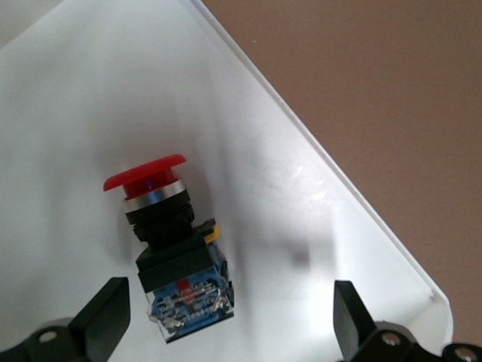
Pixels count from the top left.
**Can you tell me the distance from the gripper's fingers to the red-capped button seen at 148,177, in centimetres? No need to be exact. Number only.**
7

